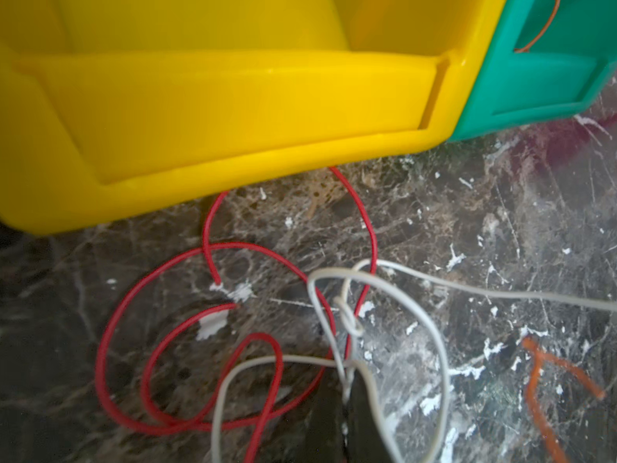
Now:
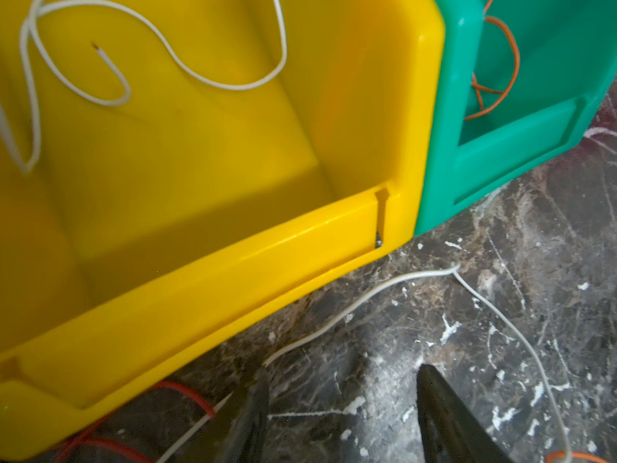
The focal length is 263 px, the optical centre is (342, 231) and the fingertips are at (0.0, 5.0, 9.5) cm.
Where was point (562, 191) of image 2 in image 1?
[558, 164]
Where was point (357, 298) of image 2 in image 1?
[375, 207]
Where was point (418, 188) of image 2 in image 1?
[474, 75]
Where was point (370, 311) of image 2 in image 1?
[386, 222]
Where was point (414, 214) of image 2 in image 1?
[460, 107]
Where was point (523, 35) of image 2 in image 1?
out of view
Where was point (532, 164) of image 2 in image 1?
[553, 109]
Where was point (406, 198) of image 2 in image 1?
[463, 78]
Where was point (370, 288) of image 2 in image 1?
[388, 201]
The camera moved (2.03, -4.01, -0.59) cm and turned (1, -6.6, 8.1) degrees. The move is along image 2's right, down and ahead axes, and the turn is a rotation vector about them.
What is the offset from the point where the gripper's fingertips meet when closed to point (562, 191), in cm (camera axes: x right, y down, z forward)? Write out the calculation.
Same point in image 1: (558, 164)
Lens distortion: small
With the camera's turn undone = (558, 164) rotated by (-1, 6.6, -8.1) degrees = (600, 127)
Parallax in y = 127 − 191 = -64 px
Pixels from centre = 127 − 231 = -104 px
Depth = (focal length × move down − pixels from centre × move ahead) / parallax = (263 × (-4.01) − (-104) × (-0.59)) / (-64) = (-1054.63 − 61.36) / (-64) = -1115.99 / (-64) = 17.4 cm
Right of the camera = (x − centre x) × depth / focal length = (562 − 342) × 17.4 / 263 = 14.6 cm
Down from the camera = (y − centre y) × depth / focal length = (191 − 231) × 17.4 / 263 = -2.6 cm
Offset = (right, down, depth) − fingertips = (14.6, -2.6, 17.4) − (0.0, 5.0, 9.5) = (14.6, -7.6, 7.9) cm
Between the fingers? no
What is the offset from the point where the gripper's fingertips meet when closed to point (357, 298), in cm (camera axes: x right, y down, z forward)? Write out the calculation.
Same point in image 1: (375, 207)
Lens distortion: small
With the camera's turn undone = (375, 207) rotated by (-1, 6.6, -8.1) degrees = (403, 205)
Parallax in y = 205 − 298 = -93 px
Pixels from centre = 205 − 231 = -26 px
Depth = (focal length × move down − pixels from centre × move ahead) / parallax = (263 × (-4.01) − (-26) × (-0.59)) / (-93) = (-1054.63 − 15.34) / (-93) = -1069.97 / (-93) = 11.5 cm
Right of the camera = (x − centre x) × depth / focal length = (357 − 342) × 11.5 / 263 = 0.7 cm
Down from the camera = (y − centre y) × depth / focal length = (298 − 231) × 11.5 / 263 = 2.9 cm
Offset = (right, down, depth) − fingertips = (0.7, 2.9, 11.5) − (0.0, 5.0, 9.5) = (0.7, -2.1, 2.0) cm
Between the fingers? no
